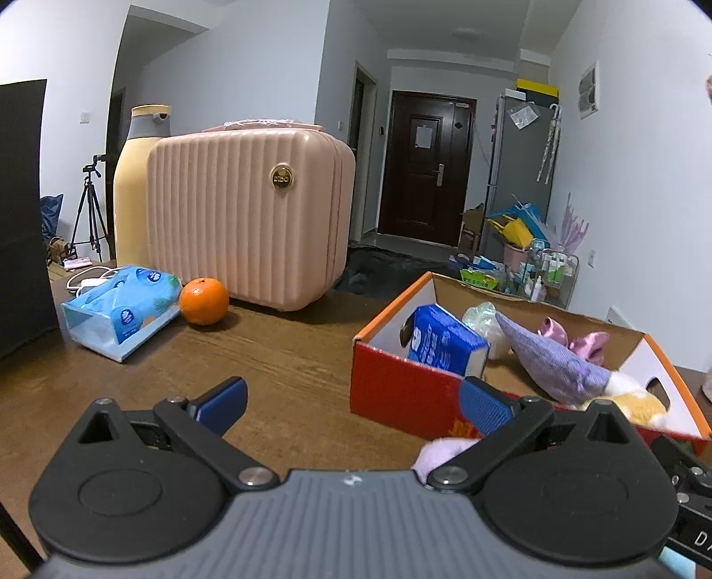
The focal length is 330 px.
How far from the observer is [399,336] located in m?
0.33

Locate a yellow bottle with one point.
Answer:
[134, 187]

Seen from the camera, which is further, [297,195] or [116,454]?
[297,195]

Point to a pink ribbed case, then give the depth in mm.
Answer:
(249, 214), 391 mm

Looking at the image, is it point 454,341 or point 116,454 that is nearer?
point 116,454

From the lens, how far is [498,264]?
8.502ft

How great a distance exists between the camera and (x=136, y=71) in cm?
274.5

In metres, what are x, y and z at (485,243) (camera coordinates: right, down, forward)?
(1.160, -0.474, 2.758)

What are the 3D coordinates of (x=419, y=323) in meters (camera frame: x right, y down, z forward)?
(0.055, 0.021, 0.277)

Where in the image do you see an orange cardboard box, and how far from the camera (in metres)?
[392,392], 0.250 metres

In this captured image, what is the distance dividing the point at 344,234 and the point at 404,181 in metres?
4.40

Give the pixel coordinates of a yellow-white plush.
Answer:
(632, 401)

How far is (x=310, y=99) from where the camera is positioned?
2.36 meters

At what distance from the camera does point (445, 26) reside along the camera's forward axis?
2.68 metres

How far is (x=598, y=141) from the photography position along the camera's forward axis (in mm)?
1379

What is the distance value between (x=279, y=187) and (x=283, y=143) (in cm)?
5.3

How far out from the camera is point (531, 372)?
1.001ft

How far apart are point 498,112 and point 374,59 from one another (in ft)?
6.12

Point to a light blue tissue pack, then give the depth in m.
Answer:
(120,307), 0.290 m

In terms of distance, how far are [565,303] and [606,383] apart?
1829 millimetres

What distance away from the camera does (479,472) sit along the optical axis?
0.06 m

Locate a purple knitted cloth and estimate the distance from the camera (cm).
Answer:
(552, 361), 27.0 cm

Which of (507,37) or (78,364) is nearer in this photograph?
(78,364)
